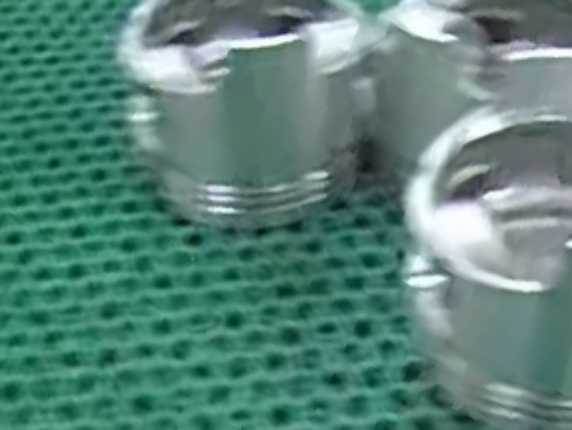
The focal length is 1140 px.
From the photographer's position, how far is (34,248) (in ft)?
1.34

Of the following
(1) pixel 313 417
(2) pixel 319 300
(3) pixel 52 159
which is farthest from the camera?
(3) pixel 52 159

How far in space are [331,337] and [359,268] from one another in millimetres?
33

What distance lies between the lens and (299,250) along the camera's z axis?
0.40 metres

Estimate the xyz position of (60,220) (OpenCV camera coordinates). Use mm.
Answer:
(-83, 2, 418)

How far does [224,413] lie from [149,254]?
7.6 centimetres

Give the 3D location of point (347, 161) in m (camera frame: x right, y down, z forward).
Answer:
(0.022, -0.019, 0.409)

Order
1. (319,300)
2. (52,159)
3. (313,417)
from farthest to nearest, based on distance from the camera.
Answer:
(52,159)
(319,300)
(313,417)

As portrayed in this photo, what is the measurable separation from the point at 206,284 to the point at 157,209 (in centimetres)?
4.3

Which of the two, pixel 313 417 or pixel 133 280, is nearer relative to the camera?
pixel 313 417

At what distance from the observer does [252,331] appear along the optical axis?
373mm

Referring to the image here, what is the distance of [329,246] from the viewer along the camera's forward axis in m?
0.40

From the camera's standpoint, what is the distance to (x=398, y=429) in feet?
1.12

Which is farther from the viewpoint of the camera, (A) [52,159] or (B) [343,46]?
(A) [52,159]

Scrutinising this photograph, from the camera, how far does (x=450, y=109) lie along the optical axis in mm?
358

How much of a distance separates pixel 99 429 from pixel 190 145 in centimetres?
11.1

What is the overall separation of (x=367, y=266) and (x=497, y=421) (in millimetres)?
75

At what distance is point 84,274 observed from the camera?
397 millimetres

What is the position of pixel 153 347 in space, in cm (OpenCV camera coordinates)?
(-4.3, 4.3, 36.8)

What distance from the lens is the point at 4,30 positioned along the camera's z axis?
51.0cm

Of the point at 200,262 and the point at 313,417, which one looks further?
the point at 200,262

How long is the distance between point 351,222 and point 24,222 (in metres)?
0.12

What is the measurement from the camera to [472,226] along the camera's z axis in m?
0.33
